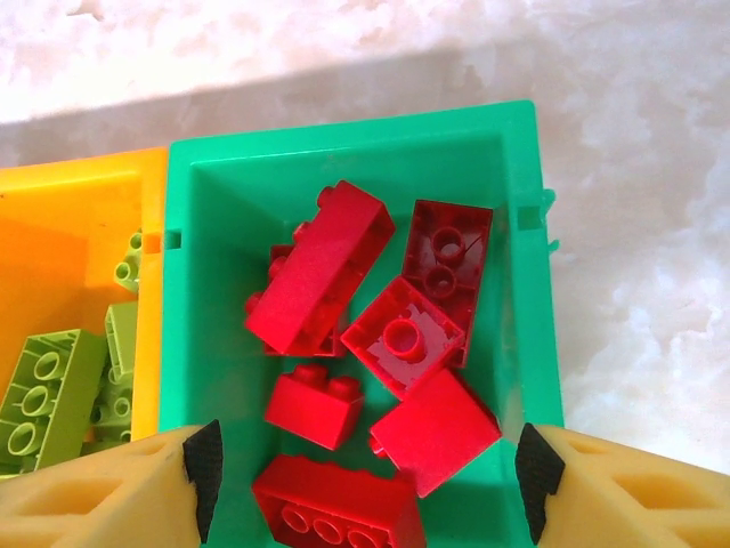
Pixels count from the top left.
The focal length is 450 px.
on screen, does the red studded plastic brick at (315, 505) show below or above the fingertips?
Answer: The red studded plastic brick at (315, 505) appears below the fingertips in the 2D image.
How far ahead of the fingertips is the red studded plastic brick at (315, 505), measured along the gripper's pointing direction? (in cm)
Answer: The along-axis distance from the fingertips to the red studded plastic brick at (315, 505) works out to 4.2 cm.
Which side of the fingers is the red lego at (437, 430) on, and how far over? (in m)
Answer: The left/right displacement of the red lego at (437, 430) relative to the tool tip is 0.026 m right.
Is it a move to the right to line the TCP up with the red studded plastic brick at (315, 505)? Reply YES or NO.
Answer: NO
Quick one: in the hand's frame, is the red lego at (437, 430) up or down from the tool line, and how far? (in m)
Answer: In the end effector's frame, the vertical correction needed to align with the red lego at (437, 430) is 0.050 m down.
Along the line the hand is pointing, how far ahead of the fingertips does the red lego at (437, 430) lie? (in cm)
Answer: Along the gripper's pointing direction, the red lego at (437, 430) lies ahead of the fingertips by 5.6 cm.
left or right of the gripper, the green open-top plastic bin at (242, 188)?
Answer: Compared with the jaws, the green open-top plastic bin at (242, 188) is off to the left.
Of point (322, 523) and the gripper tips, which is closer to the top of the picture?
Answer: The gripper tips are closer to the top edge than point (322, 523).
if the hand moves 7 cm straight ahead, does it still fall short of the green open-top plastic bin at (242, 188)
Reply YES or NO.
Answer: YES
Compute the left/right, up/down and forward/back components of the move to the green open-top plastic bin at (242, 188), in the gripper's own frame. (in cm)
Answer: In the gripper's frame, the offset from the fingertips to the green open-top plastic bin at (242, 188) is 4.6 cm left, 3.0 cm up and 9.7 cm forward.
